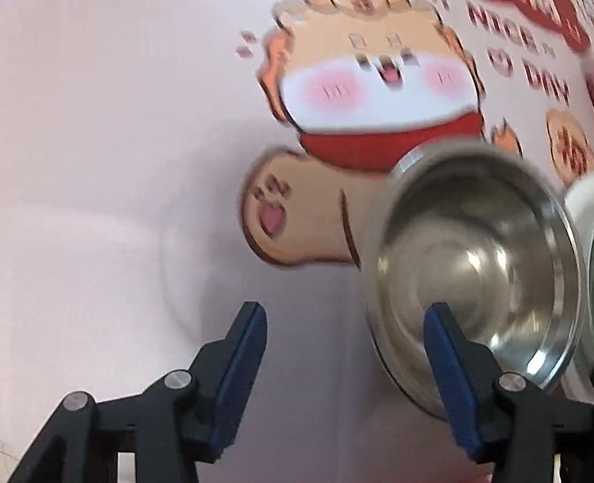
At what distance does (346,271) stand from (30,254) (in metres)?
0.190

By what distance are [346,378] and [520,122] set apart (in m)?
0.249

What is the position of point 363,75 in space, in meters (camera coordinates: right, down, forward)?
(0.045, -0.116, 0.232)

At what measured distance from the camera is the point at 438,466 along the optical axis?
0.623ft

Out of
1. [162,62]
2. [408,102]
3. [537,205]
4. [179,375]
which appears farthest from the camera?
[408,102]

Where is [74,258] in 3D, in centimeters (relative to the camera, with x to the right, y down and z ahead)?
(-12.7, 1.1, 17.8)

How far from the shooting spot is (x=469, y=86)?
251mm

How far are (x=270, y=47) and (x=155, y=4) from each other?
10.1cm

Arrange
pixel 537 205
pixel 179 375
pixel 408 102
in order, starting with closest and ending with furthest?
pixel 179 375, pixel 537 205, pixel 408 102

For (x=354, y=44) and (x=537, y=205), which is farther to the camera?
(x=354, y=44)

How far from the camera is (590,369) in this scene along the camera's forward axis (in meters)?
0.194

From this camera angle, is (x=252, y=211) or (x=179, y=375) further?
(x=252, y=211)

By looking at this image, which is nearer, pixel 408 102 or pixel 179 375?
pixel 179 375

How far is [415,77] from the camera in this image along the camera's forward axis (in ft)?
0.790

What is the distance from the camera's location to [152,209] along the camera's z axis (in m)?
0.191

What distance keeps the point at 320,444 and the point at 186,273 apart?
0.120m

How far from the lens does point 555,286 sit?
18.4 centimetres

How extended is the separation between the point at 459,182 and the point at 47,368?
0.262 metres

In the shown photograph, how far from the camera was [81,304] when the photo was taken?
17.5 cm

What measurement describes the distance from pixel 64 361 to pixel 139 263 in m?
0.075

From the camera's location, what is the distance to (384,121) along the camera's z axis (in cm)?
22.8

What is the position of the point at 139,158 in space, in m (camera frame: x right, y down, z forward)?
(-0.093, -0.047, 0.195)

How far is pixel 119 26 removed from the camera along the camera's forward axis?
208 mm
